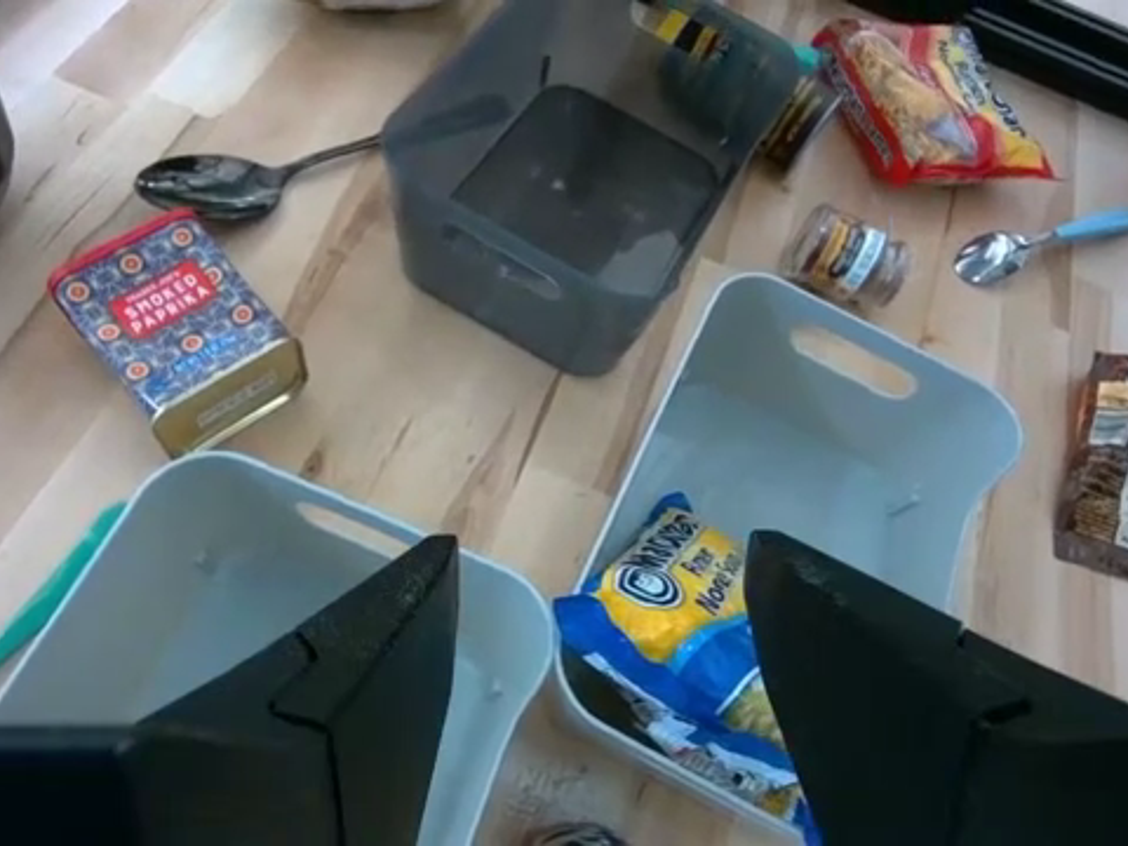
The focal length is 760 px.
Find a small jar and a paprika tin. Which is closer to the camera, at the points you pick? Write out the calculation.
Small jar: pixel (849, 250), depth ≈ 39.2 cm
Paprika tin: pixel (175, 330), depth ≈ 29.7 cm
Depths: 29.7 < 39.2
Answer: paprika tin
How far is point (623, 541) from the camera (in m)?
0.34
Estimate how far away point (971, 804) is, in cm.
6.0
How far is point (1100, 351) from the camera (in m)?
0.45
